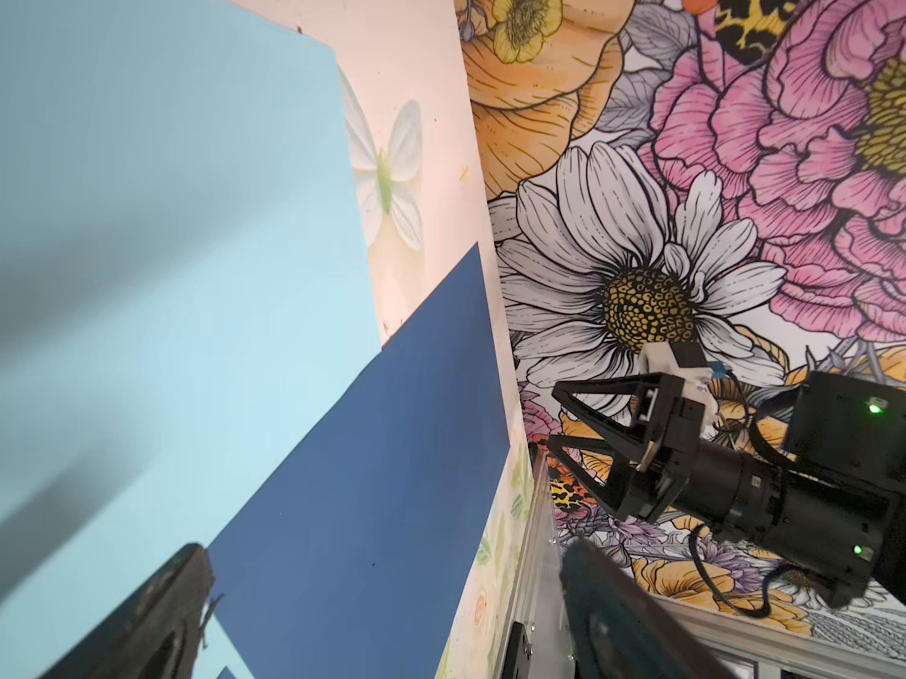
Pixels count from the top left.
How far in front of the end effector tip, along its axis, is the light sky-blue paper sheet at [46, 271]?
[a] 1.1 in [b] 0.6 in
a
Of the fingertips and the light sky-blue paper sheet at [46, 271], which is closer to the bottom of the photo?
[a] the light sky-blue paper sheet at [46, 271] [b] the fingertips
b
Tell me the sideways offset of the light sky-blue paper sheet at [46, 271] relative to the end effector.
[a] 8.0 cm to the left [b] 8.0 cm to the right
a
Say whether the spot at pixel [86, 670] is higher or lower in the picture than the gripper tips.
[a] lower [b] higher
a
